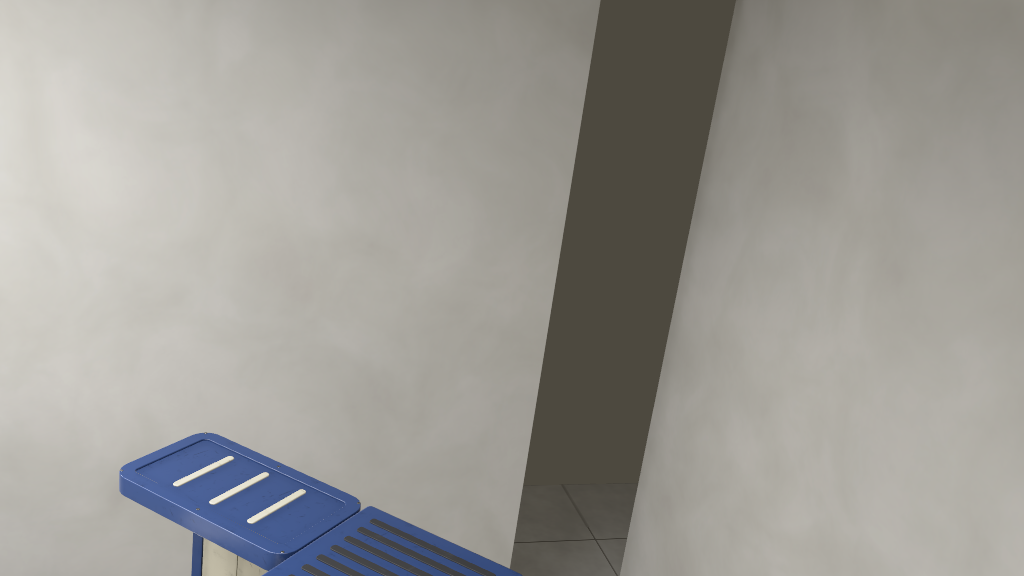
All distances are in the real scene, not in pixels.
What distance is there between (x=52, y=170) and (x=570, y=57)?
1.465 metres

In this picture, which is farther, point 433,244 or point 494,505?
point 494,505

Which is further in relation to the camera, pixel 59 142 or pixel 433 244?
pixel 433 244

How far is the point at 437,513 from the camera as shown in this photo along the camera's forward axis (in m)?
3.189

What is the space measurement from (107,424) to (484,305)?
1.173 metres

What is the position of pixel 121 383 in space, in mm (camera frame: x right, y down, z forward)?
(-1136, 278, 2750)

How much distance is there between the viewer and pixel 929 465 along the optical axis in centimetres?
207.7

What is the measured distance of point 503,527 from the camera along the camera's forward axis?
129.16 inches

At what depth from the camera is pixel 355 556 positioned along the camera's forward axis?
123.0 cm

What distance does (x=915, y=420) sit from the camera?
6.970 feet

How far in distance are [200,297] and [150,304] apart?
137mm

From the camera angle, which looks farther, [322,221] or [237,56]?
[322,221]

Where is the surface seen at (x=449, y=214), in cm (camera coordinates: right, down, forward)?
(-18.8, -22.1, 284.6)

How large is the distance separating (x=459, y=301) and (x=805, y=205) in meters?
1.069

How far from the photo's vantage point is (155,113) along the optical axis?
2529mm

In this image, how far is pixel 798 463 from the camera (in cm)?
254.0

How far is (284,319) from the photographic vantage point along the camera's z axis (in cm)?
281.7

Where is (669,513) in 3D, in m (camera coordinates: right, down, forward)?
(0.540, 0.773, 3.238)

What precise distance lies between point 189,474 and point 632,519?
2.409m

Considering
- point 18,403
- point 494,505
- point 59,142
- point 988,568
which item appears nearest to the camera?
point 988,568

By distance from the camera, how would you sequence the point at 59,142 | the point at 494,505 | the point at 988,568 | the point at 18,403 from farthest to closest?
the point at 494,505 > the point at 18,403 > the point at 59,142 > the point at 988,568

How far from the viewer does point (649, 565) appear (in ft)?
11.049

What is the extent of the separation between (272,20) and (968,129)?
68.31 inches
